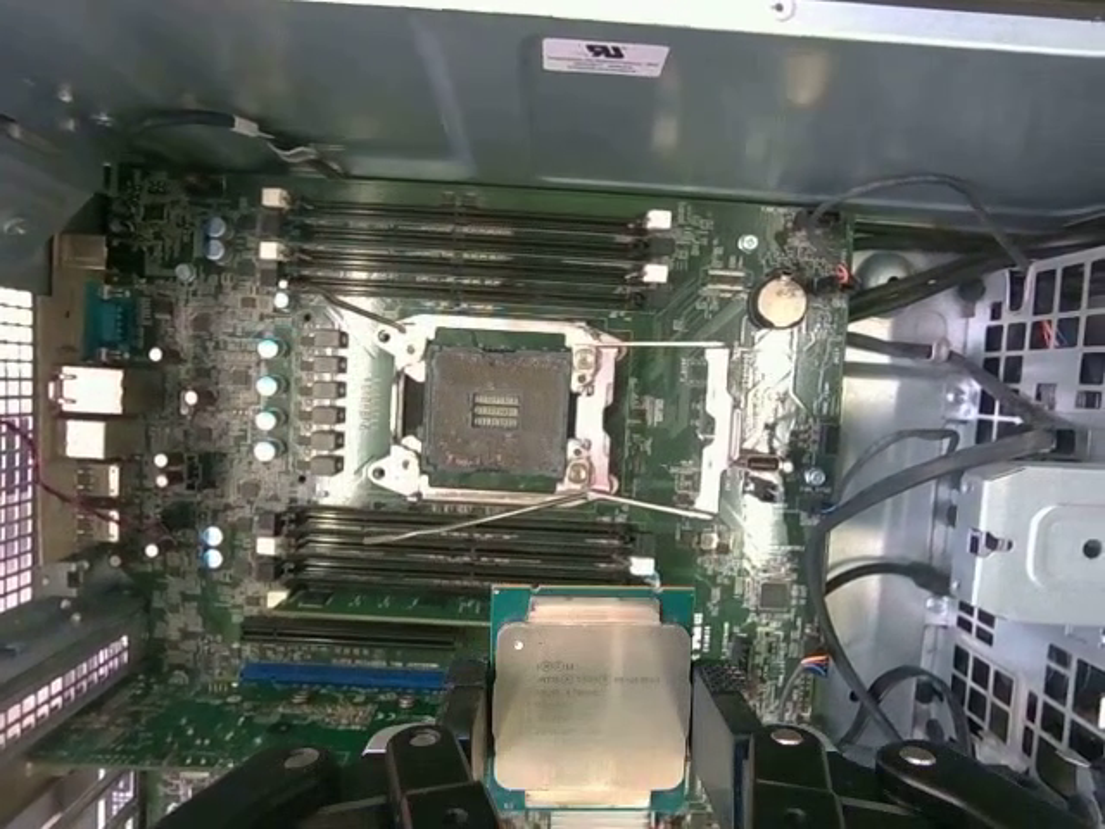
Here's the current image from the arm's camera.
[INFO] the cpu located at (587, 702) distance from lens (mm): 145
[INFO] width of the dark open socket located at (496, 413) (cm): 5.9
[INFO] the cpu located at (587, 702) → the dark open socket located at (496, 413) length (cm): 15.4
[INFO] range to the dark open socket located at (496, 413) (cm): 28.2
